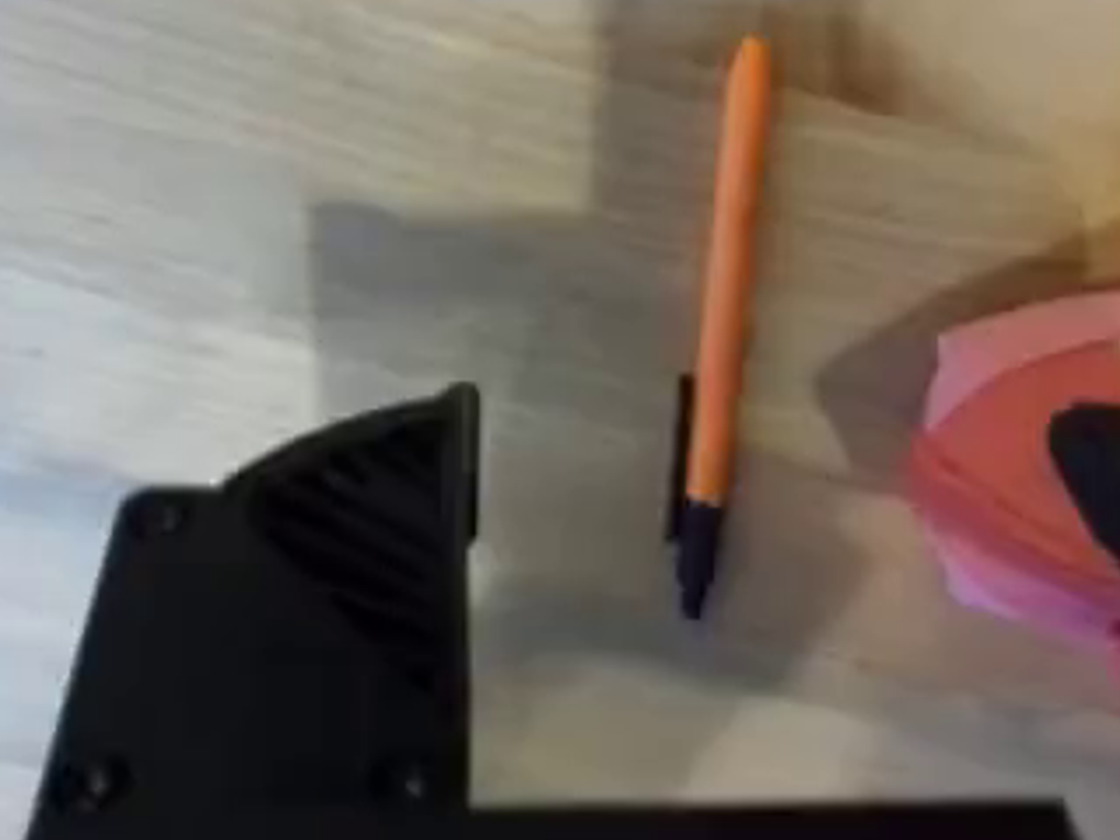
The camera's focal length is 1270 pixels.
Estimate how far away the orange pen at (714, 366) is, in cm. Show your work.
Actual span ≈ 14.3 cm
Opposite edges: (685, 613), (754, 37)
Span in pixels = √((754 - 685)² + (613 - 37)²) = 580 px
Depth = focal length × actual span / span in pixels = 1270 × 14.3 / 580 = 31.3 cm
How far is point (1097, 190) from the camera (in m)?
0.311
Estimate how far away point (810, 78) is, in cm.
30.6
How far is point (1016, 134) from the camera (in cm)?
30.8
